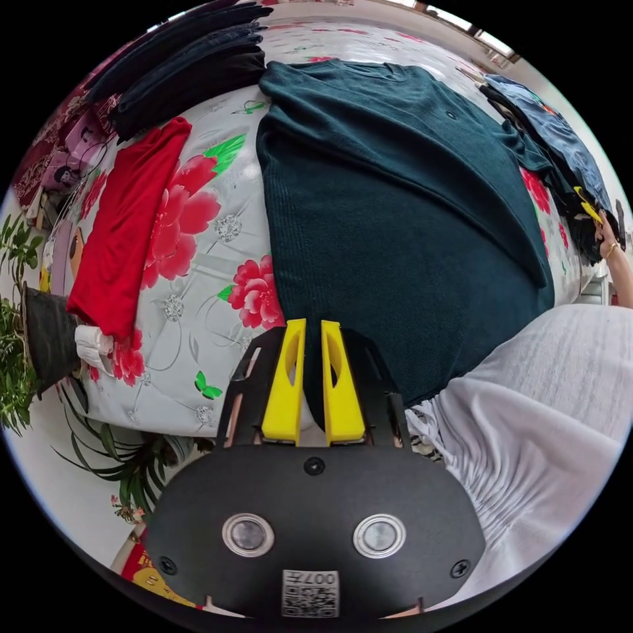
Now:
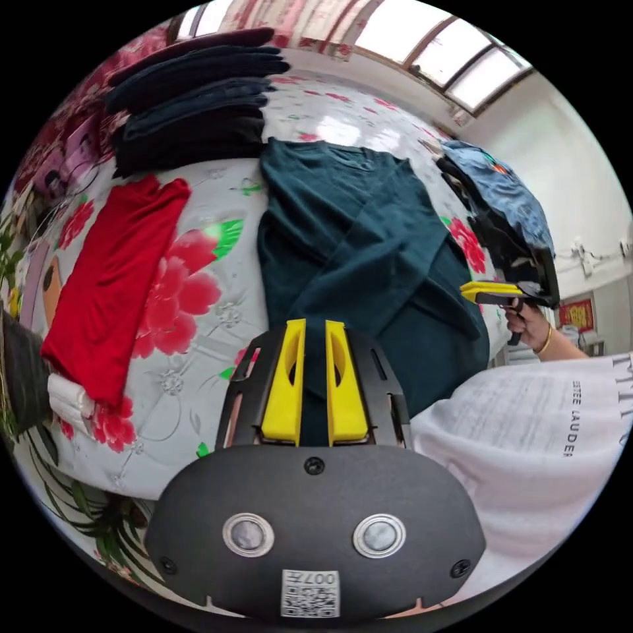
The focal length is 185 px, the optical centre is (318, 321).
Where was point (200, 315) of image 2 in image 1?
[200, 233]
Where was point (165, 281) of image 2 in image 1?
[167, 210]
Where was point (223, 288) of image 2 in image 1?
[223, 201]
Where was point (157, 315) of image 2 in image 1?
[161, 243]
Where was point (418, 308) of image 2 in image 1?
[472, 225]
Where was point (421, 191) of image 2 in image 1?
[468, 107]
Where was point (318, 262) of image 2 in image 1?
[334, 160]
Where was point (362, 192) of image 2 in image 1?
[390, 95]
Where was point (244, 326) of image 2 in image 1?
[244, 237]
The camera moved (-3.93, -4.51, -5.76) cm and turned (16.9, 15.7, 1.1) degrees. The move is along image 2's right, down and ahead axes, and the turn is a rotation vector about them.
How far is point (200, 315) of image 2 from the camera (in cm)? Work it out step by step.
Match in image 1: (200, 233)
Lens distortion: too large to triangulate
Estimated depth ≈ 22.2 cm
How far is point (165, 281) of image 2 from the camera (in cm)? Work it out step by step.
Match in image 1: (167, 210)
Lens distortion: too large to triangulate
Estimated depth ≈ 21.2 cm
